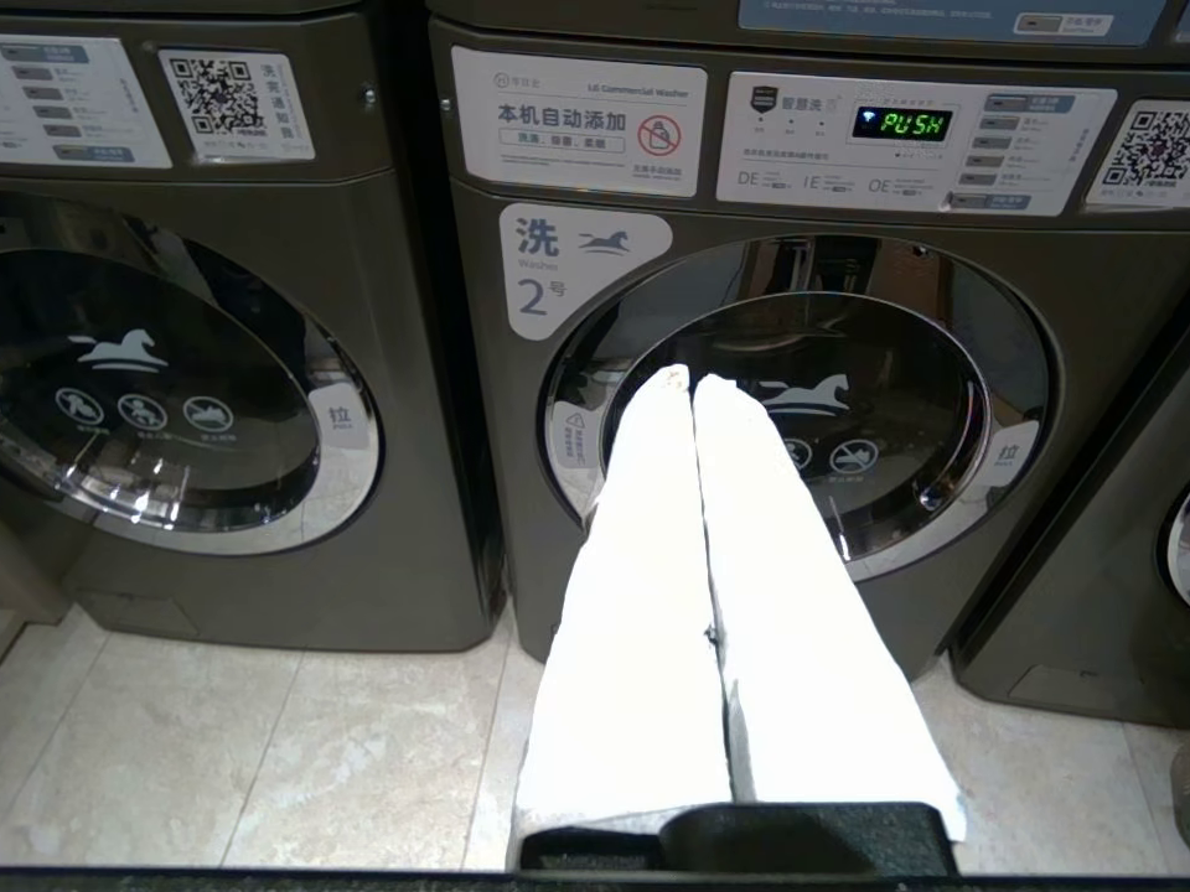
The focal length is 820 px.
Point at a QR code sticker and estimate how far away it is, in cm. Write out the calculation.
Pixel: (216, 88)
Opposite edges: (177, 95), (258, 98)
Size in pixels = √((258 − 177)² + (98 − 95)²) = 81 px
Real size ≈ 6.2 cm
Depth = focal length × real size / size in pixels = 820 × 6.2 / 81 = 62.8 cm
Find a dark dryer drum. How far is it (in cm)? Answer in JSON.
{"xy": [123, 258], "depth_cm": 75.8}
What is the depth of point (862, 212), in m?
0.658
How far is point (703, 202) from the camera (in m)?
0.662
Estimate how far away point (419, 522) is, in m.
1.053
